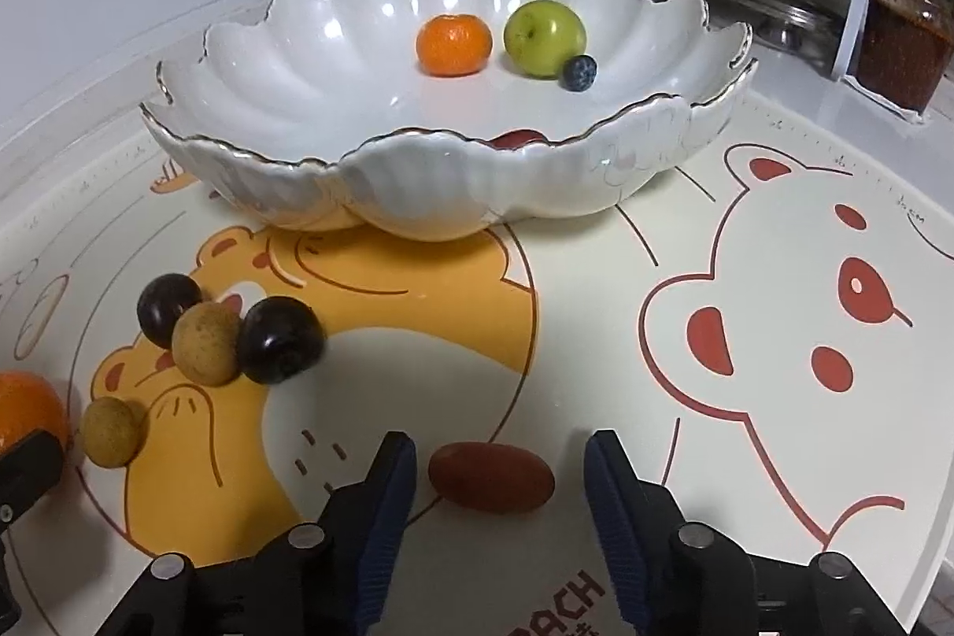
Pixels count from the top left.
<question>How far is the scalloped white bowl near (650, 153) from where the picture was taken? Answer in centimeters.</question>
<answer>I'd estimate 13.2 cm.</answer>
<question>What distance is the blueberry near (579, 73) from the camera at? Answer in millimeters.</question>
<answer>It's about 244 mm away.</answer>
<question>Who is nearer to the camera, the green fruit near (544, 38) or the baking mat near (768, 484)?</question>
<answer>Should be the baking mat.</answer>
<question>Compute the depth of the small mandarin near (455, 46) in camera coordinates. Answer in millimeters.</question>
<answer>The camera is 251 mm from the small mandarin near (455, 46).</answer>
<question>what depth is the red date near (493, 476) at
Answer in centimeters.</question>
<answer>That's 11.3 cm.</answer>
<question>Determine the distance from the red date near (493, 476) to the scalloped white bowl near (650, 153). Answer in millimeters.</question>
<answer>roughly 100 mm</answer>
